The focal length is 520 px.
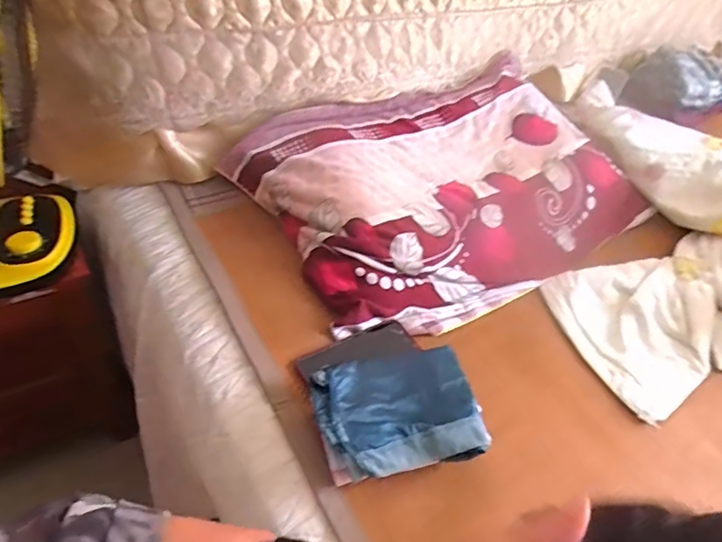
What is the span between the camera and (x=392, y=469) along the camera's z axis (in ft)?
1.78

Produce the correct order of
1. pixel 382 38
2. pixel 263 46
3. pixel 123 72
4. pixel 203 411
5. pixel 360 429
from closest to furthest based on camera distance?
1. pixel 360 429
2. pixel 203 411
3. pixel 123 72
4. pixel 263 46
5. pixel 382 38

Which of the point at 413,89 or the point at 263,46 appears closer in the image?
the point at 263,46

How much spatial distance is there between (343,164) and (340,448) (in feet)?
1.47

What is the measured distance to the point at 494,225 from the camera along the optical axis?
0.83m

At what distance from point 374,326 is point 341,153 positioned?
0.29 m

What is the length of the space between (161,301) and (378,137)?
437mm

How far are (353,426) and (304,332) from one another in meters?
0.18

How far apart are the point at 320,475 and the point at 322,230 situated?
34.6 cm

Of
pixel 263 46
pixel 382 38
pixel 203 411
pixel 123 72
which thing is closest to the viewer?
pixel 203 411

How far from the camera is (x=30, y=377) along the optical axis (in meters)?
0.87

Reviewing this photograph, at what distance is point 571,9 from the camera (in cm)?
113.4

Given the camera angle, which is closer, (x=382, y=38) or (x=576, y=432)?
(x=576, y=432)

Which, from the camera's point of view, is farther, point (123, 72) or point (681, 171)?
point (681, 171)

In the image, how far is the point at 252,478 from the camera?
1.870 ft

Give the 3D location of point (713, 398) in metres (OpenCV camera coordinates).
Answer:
(0.460, 0.167, 0.682)

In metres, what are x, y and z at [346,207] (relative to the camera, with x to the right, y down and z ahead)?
(-0.022, -0.094, 0.767)

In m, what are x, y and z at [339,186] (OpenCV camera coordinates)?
(-0.033, -0.126, 0.776)

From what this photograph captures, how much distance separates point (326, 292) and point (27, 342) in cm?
50.1

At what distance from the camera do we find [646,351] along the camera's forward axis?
728 mm

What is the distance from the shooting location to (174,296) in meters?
0.73

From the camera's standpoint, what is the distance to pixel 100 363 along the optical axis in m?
0.94

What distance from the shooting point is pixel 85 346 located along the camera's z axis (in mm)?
897
